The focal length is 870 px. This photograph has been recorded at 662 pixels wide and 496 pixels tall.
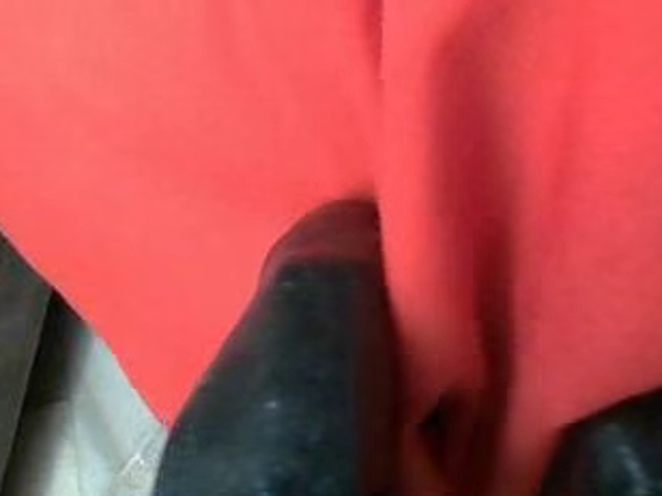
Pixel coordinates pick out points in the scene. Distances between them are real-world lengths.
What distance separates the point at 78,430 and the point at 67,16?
1.014 metres

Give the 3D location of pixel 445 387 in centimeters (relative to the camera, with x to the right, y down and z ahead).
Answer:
(0.9, 1.1, 6.8)

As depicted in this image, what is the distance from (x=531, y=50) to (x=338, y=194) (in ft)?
0.126

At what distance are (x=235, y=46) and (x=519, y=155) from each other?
5.0 cm

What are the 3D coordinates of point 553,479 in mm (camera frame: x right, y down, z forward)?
(16, 17, 64)

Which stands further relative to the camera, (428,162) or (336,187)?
(336,187)

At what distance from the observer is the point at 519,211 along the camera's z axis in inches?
2.61

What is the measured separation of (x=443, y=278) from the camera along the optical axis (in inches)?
2.65

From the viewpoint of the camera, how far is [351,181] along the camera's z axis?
3.80 inches

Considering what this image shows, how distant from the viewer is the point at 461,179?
2.67 inches

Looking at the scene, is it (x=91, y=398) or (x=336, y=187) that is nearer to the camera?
(x=336, y=187)

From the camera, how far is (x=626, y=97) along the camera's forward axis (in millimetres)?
60

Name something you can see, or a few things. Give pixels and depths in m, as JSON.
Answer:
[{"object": "red fabric", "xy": [426, 54], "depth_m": 0.068}]

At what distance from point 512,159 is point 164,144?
0.066 m

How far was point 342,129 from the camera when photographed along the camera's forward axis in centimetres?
9.5

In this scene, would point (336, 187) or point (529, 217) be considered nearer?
point (529, 217)

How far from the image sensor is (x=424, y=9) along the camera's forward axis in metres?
0.069

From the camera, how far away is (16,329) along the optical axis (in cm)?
94.0
